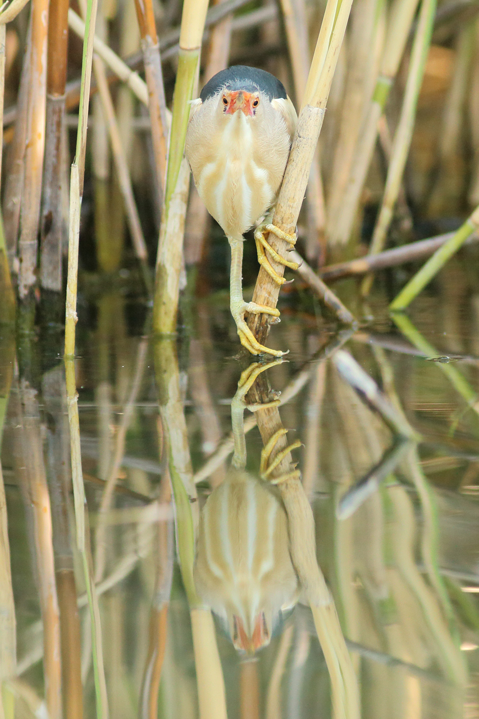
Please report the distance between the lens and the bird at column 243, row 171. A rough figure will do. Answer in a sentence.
It's about 851 millimetres away.
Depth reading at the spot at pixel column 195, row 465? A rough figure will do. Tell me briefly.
Close to 744 millimetres.
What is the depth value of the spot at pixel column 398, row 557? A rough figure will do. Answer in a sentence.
It's 634 millimetres away.
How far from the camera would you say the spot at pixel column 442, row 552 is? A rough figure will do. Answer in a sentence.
The spot at pixel column 442, row 552 sits about 633 millimetres away.
